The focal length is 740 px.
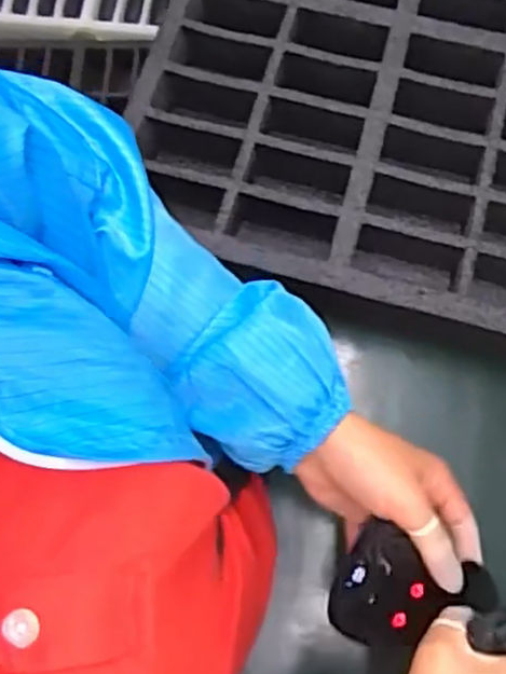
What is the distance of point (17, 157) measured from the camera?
0.276 m

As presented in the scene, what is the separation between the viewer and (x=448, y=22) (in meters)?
0.663

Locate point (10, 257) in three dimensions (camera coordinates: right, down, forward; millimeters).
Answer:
(-87, -30, 275)

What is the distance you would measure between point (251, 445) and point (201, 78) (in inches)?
15.22

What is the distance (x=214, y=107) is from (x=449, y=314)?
281 millimetres

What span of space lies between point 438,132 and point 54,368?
0.479 metres

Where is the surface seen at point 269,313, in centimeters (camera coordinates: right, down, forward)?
(1.0, -1.5, 42.9)

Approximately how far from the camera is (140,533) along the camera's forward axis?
0.282 meters

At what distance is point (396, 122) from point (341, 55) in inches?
3.37

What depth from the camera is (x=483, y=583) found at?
1.397 feet

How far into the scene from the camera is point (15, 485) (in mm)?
253

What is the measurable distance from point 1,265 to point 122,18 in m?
1.324

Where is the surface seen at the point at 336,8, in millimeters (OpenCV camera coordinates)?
(80, -314, 676)

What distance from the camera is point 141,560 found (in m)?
0.282

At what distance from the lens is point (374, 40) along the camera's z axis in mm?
662

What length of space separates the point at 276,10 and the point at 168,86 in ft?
0.423

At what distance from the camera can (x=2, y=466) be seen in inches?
9.79

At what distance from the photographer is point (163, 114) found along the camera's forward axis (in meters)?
0.661
